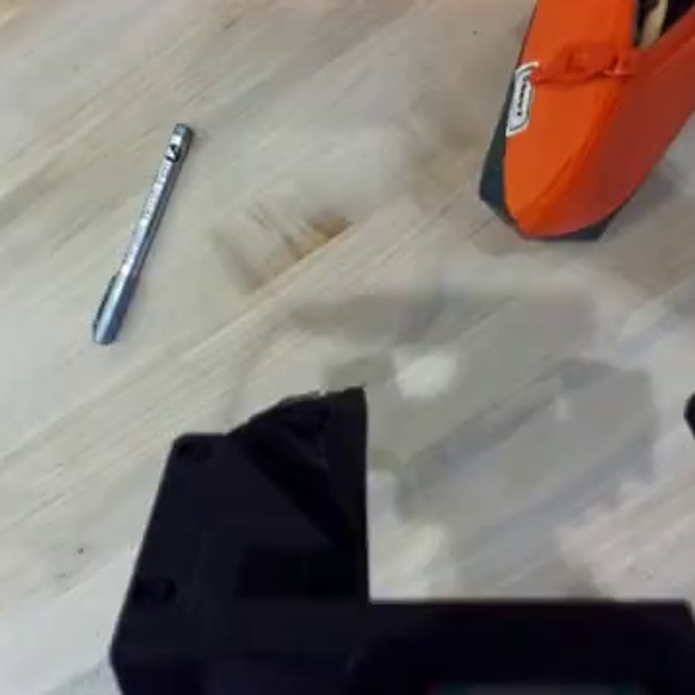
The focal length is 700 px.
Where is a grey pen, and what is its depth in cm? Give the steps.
Position in the image: (107, 327)
Opposite edges: (99, 343), (184, 123)
Apparent size = √((184 - 99)² + (343 - 123)²) = 236 px
Real size ≈ 14.4 cm
Depth = focal length × real size / apparent size = 700 × 14.4 / 236 = 42.7 cm
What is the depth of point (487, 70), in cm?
42.4
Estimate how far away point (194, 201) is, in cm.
43.4
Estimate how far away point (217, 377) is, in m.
0.433
